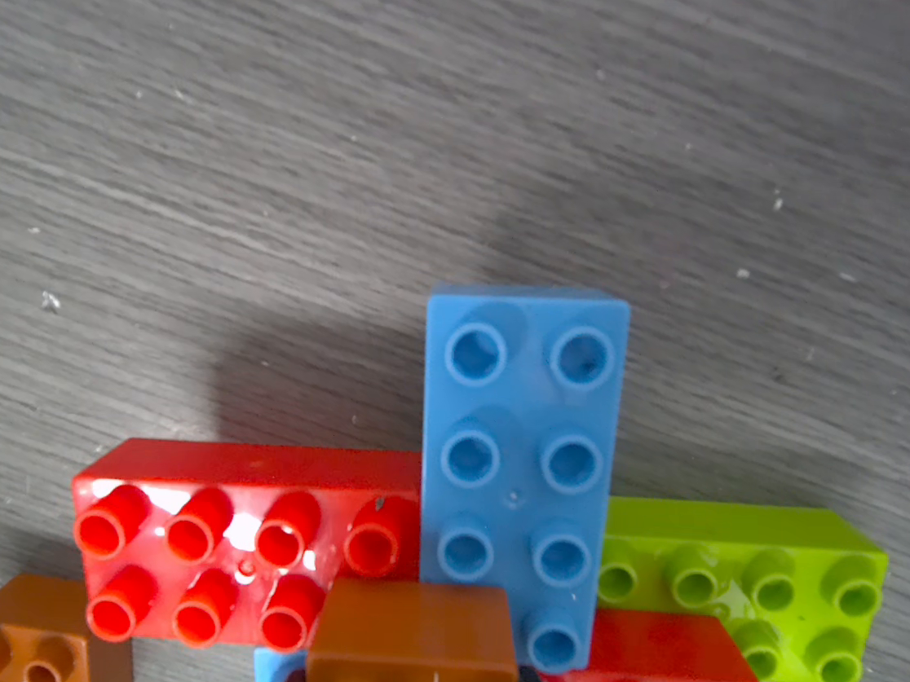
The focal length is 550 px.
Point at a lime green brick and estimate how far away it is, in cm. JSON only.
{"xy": [756, 574], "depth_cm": 10.3}
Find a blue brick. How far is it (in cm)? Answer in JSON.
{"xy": [523, 464], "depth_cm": 8.6}
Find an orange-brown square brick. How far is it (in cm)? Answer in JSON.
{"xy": [413, 635], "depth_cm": 8.1}
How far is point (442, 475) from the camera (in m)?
0.088
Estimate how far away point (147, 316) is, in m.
0.120
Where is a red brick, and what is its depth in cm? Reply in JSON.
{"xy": [237, 531], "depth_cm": 10.4}
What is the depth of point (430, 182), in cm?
10.8
